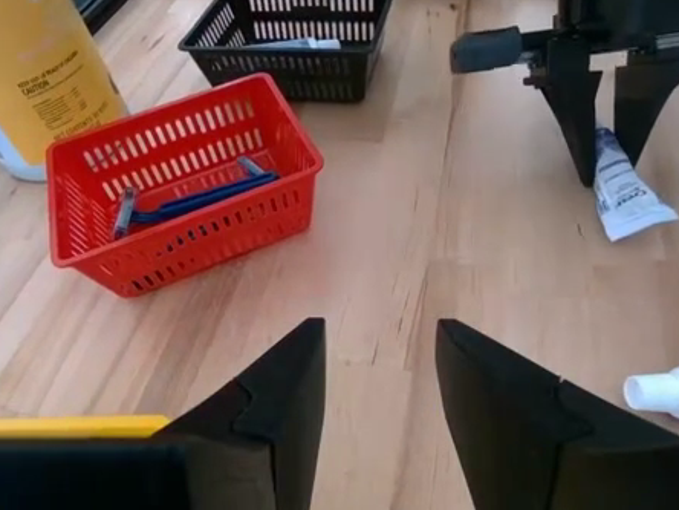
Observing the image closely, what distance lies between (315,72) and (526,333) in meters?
0.250

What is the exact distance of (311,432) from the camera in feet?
0.282

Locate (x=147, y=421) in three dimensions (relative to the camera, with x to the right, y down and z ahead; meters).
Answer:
(-0.076, 0.066, 0.195)

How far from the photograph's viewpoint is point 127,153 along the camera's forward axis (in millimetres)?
337

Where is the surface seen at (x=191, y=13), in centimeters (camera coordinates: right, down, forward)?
(-16.3, -26.6, 54.4)

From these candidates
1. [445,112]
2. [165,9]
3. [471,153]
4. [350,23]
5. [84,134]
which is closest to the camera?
[84,134]

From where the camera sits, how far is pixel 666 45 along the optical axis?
0.268 metres

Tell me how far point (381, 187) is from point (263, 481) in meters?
0.296

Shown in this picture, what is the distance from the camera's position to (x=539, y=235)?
0.986 ft

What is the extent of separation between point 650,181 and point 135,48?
1.583ft

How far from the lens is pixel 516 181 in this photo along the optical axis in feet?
1.084

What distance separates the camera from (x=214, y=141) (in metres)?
0.354

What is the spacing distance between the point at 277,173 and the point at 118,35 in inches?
12.34

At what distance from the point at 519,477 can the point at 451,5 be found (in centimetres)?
51.0

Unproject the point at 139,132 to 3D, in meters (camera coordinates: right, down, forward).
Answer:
(-0.134, -0.082, 0.332)

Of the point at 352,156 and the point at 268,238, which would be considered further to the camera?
the point at 352,156

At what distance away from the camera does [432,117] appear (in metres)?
0.382

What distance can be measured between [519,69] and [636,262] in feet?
0.672

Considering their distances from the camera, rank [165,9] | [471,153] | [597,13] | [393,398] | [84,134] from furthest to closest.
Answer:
[165,9] → [471,153] → [84,134] → [597,13] → [393,398]

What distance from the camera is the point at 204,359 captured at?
0.272m

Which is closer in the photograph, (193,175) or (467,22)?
(193,175)

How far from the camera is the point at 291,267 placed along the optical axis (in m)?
0.306

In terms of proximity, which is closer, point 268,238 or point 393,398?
point 393,398
